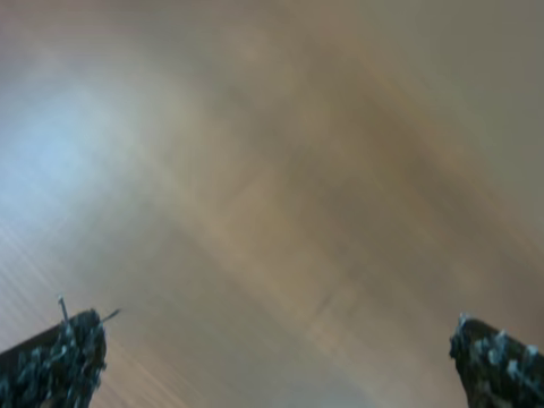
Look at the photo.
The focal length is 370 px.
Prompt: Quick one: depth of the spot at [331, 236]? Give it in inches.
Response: around 17.3 inches

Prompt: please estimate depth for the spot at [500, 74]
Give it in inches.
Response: around 17.9 inches

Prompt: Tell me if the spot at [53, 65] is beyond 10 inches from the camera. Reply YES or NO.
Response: YES

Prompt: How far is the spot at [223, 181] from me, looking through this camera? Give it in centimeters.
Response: around 40.2 centimeters

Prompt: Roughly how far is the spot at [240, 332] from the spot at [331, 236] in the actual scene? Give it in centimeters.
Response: around 15.2 centimeters

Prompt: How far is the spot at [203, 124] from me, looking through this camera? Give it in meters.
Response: around 0.405 meters

